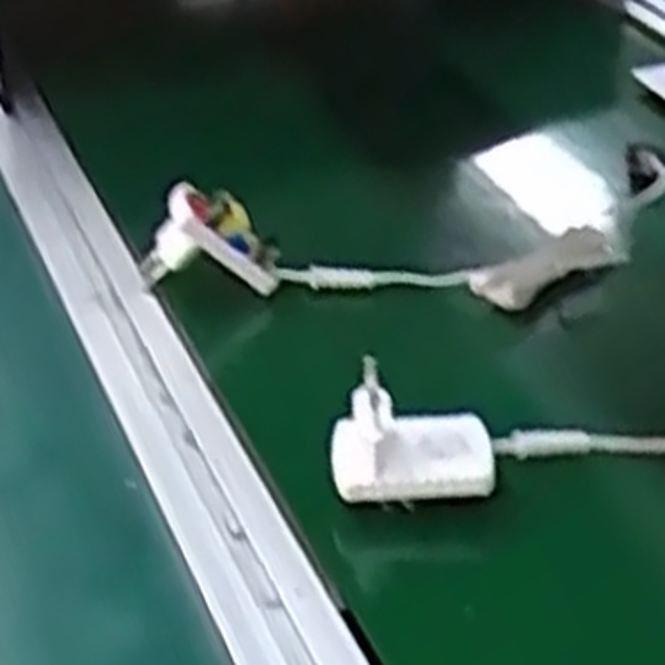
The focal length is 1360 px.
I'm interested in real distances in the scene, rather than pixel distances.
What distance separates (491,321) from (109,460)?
0.660 feet

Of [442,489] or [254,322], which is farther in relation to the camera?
[254,322]

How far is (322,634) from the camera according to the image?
1.587 ft

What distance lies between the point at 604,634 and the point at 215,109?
1.596 feet

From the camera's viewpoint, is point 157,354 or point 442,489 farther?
point 157,354

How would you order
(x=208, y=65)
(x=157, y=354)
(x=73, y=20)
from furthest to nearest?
(x=73, y=20), (x=208, y=65), (x=157, y=354)

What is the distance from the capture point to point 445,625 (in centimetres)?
54.5

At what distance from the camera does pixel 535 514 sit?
54.1cm

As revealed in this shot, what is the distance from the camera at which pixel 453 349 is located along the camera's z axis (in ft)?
2.170

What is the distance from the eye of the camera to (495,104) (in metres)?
0.979

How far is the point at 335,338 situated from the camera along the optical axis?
26.20 inches

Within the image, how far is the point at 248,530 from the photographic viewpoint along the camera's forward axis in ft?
1.731

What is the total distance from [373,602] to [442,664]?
0.121ft

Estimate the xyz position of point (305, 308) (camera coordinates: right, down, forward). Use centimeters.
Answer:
(-1.3, -1.2, 66.3)

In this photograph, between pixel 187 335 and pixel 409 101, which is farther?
pixel 409 101

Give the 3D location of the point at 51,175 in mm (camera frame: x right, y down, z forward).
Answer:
(-167, -94, 819)

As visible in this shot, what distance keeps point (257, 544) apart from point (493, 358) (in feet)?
0.606

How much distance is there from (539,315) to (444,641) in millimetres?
180

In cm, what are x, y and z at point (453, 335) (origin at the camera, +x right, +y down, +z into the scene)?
(5.9, 0.1, 66.0)

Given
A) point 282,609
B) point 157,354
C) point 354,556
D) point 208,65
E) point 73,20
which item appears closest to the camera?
point 282,609

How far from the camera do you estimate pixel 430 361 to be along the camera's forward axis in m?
0.663

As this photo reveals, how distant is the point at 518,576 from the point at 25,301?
10.38 inches

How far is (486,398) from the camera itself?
2.177 feet
